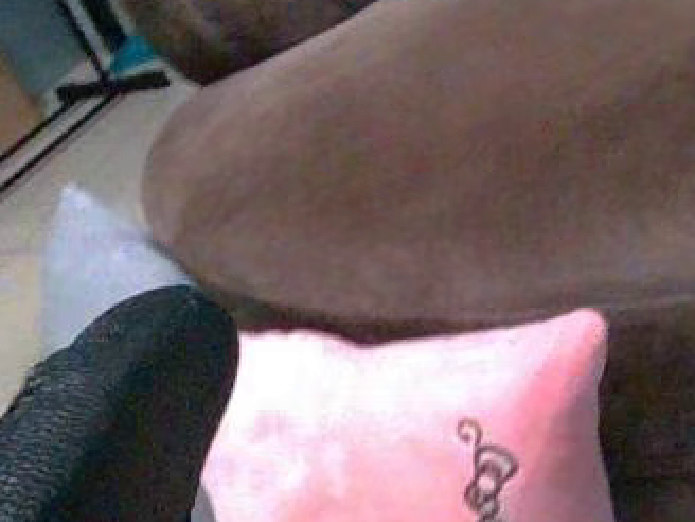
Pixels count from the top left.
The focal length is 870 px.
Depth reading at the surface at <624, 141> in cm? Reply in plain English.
Along the camera's viewing axis, the surface at <624, 141> is 44.9 centimeters out.
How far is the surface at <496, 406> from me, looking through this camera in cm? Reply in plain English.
From the lens, the surface at <496, 406> is about 39.8 centimeters away.
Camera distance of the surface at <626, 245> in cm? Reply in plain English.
Seen from the camera, the surface at <626, 245> lies at a depth of 41.8 centimeters.
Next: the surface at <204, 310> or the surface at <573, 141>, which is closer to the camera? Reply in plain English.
Comparing how far the surface at <204, 310> and the surface at <573, 141> are from the camera, the nearer is the surface at <204, 310>.
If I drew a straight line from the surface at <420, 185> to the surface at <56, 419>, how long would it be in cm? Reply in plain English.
The Euclidean distance from the surface at <420, 185> to the surface at <56, 419> measures 44.0 centimeters.
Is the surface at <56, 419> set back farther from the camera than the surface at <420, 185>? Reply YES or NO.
NO
